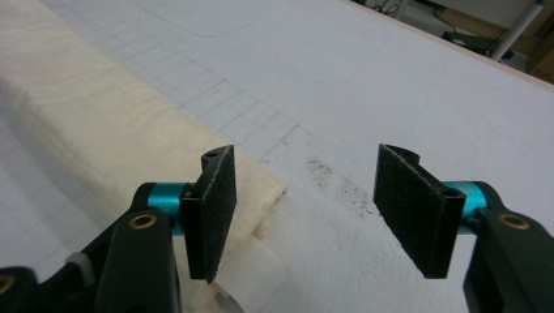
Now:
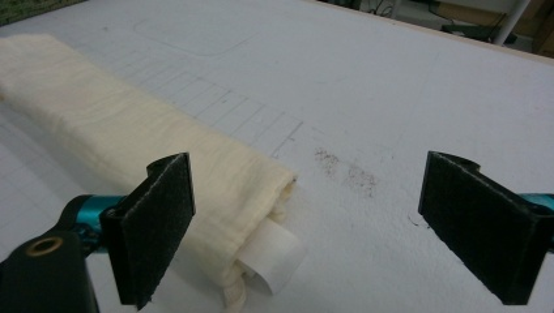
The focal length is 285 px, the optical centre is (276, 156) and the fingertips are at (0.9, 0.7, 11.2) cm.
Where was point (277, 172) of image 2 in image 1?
[266, 184]
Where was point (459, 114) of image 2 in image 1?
[459, 134]
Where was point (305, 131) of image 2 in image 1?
[299, 135]
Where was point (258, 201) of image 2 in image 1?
[242, 218]
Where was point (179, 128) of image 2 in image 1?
[163, 119]
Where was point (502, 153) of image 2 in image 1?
[499, 182]
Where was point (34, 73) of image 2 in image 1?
[1, 34]
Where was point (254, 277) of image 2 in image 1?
[228, 299]
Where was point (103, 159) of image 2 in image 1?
[71, 148]
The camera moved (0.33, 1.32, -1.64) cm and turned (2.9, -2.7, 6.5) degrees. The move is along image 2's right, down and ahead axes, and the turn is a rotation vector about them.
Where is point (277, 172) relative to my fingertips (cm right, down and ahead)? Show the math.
In image 1: (266, 184)
Lens distortion: small
Without the rotation = (266, 184) rotated by (-2.9, 2.7, -6.5) degrees = (283, 199)
Disparity in y = 199 - 172 = 27 px
Pixels from centre = 199 - 156 = 43 px
Depth = (focal length × move down - pixels from centre × move ahead) / disparity = (285 × 1.32 - 43 × (-1.64)) / 27 = (376.2 - (-70.52)) / 27 = 446.72 / 27 = 16.5 cm
Right of the camera = (x - centre x) × depth / focal length = (277 - 276) × 16.5 / 285 = 0.1 cm
Down from the camera = (y - centre y) × depth / focal length = (172 - 156) × 16.5 / 285 = 0.9 cm
From the fingertips = (right, down, depth) - fingertips = (0.1, 0.9, 16.5) - (0.9, 0.7, 11.2) = (-0.8, 0.2, 5.3) cm
Would closing now pinch that exact spot? no
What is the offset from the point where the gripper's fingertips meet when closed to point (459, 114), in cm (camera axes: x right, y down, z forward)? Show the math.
In image 1: (459, 134)
Lens distortion: small
Without the rotation = (459, 134) rotated by (-2.9, 2.7, -6.5) degrees = (475, 126)
Disparity in x = 475 - 459 = 16 px
Pixels from centre = 475 - 276 = 199 px
Depth = (focal length × move right - pixels from centre × move ahead) / disparity = (285 × 0.33 - 199 × (-1.64)) / 16 = (94.05 - (-326.36)) / 16 = 420.41 / 16 = 26.3 cm
Right of the camera = (x - centre x) × depth / focal length = (459 - 276) × 26.3 / 285 = 16.9 cm
Down from the camera = (y - centre y) × depth / focal length = (114 - 156) × 26.3 / 285 = -3.9 cm
From the fingertips = (right, down, depth) - fingertips = (16.9, -3.9, 26.3) - (0.9, 0.7, 11.2) = (16.0, -4.6, 15.1) cm
Would closing now pinch that exact spot? no
